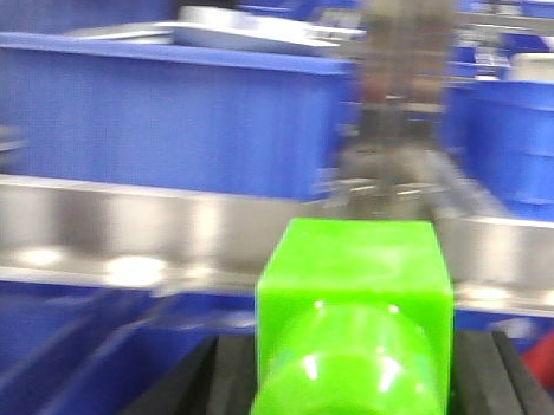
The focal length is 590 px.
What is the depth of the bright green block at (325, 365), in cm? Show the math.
Actual size ~ 3.1 cm
Opposite edges: (257, 362), (448, 372)
Size in pixels = sqrt((448 - 257)**2 + (372 - 362)**2) = 191 px
Distance = focal length * actual size / size in pixels = 590 * 3.1 / 191 = 9.6 cm
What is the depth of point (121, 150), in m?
0.623
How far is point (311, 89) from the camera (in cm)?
61.0
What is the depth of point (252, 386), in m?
0.101
